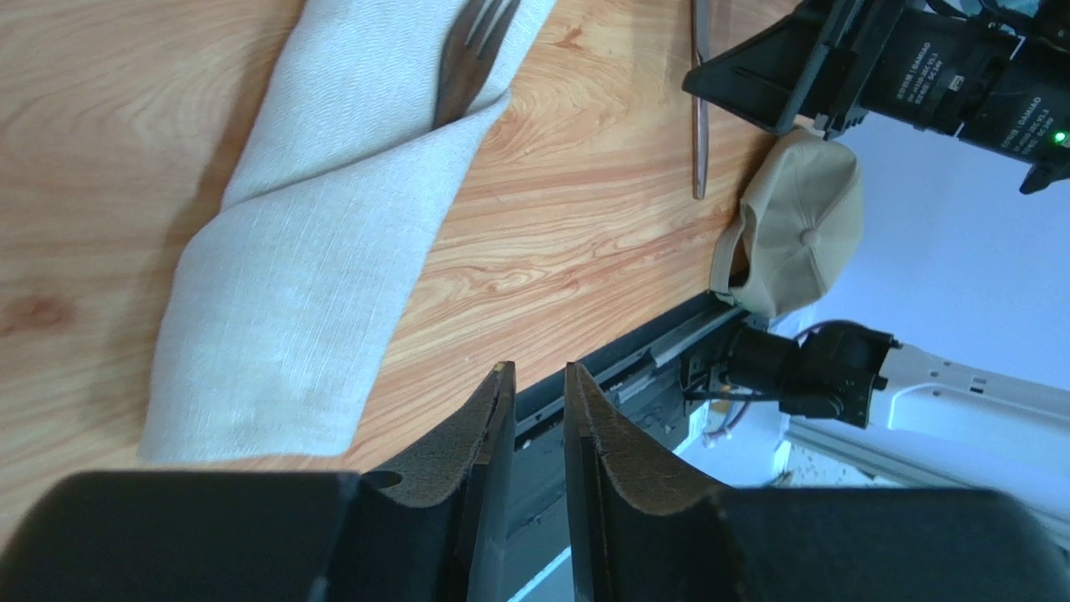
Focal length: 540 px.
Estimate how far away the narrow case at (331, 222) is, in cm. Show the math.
Real size ≈ 7.9 cm
Endpoints: (231, 176), (423, 265)
Size in the image = √((423 − 231)² + (265 − 176)²) = 212 px
Depth = focal length × real size ÷ size in the image = 540 × 7.9 ÷ 212 = 20.1 cm
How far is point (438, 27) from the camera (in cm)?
21.8
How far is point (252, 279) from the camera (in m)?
0.183
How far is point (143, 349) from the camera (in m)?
0.183
